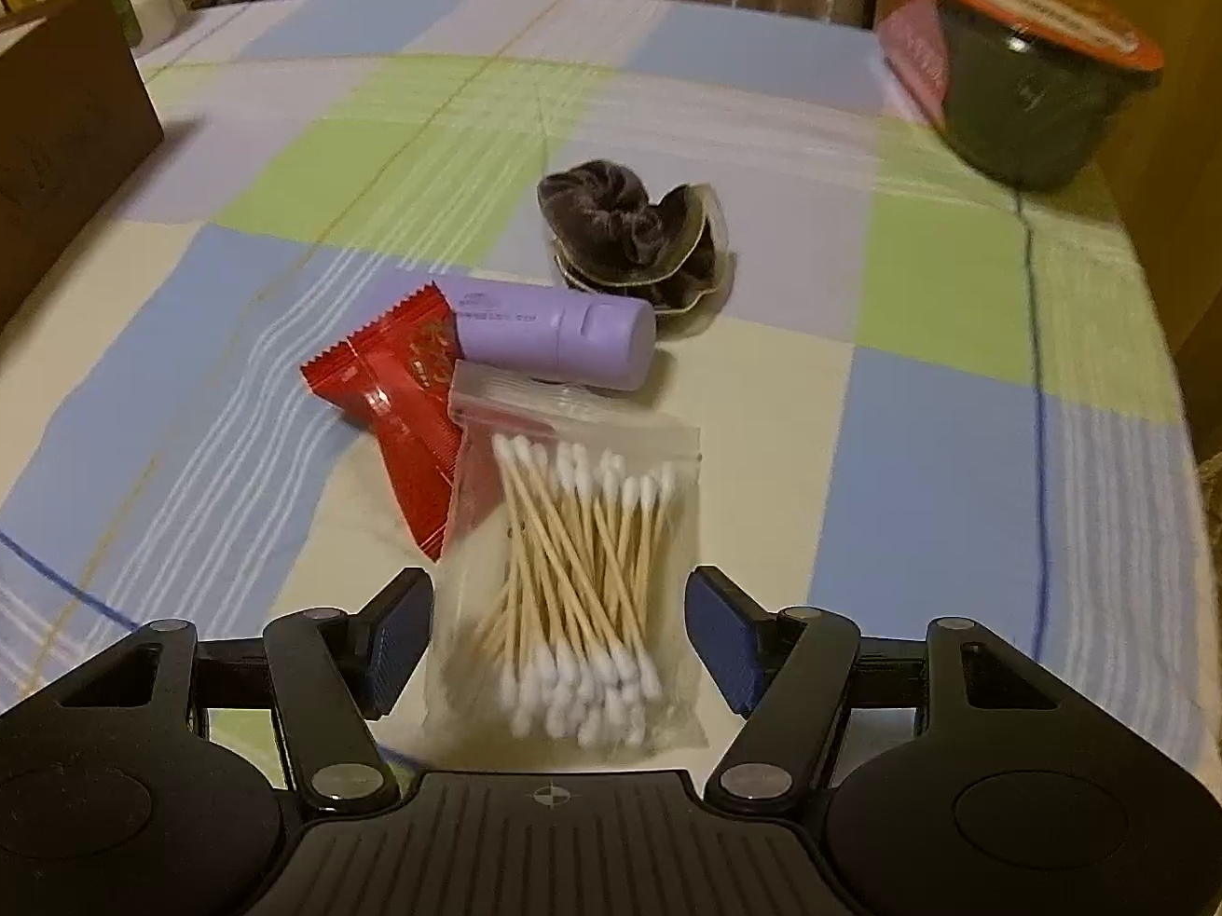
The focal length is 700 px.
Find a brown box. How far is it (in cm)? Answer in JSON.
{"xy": [21, 111], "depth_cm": 25.4}
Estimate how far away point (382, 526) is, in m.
0.203
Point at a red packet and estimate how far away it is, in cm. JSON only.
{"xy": [390, 372], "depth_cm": 20.0}
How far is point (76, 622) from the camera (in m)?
0.188
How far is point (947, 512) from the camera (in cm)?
18.7
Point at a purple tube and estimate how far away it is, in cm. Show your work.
Position in the image: (560, 334)
Endpoints: (456, 319), (653, 348)
Size in pixels = √((653 − 456)² + (348 − 319)²) = 199 px
Real size ≈ 6.2 cm
Distance = focal length × real size / size in pixels = 700 × 6.2 / 199 = 21.8 cm
